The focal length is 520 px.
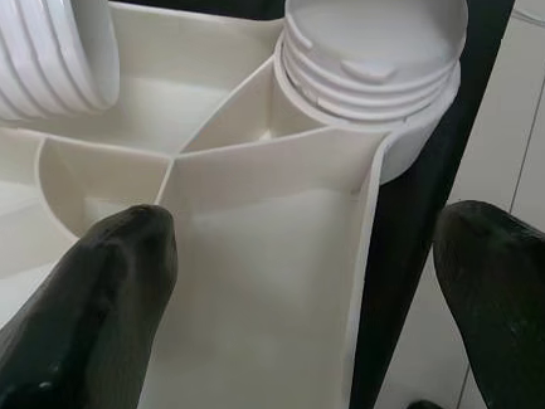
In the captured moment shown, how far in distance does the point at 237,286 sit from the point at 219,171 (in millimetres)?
37

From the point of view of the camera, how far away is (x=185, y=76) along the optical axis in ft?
0.689

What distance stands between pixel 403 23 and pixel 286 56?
0.040m

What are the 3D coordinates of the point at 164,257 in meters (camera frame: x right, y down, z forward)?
(-0.020, 0.010, 0.095)

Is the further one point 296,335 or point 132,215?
point 296,335

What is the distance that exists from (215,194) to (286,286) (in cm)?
3.8

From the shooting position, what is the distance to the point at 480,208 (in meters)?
0.093

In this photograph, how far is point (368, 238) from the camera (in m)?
0.156

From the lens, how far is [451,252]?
0.098 meters

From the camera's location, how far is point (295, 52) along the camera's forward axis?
0.538ft

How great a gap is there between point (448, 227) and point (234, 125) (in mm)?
104

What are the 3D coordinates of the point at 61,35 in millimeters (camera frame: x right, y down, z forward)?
(-53, -42, 127)

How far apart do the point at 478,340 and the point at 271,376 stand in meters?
0.077

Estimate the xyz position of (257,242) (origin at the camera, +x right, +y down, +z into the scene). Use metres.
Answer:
(-0.005, 0.013, 0.174)

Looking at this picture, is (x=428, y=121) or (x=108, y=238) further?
(x=428, y=121)

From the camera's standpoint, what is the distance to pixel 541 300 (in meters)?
0.070

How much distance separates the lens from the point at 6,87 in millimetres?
131

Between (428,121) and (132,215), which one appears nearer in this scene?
(132,215)

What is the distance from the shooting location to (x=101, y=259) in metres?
0.074

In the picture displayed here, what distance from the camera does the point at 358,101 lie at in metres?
0.160

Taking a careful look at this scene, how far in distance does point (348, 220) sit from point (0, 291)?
4.60 inches
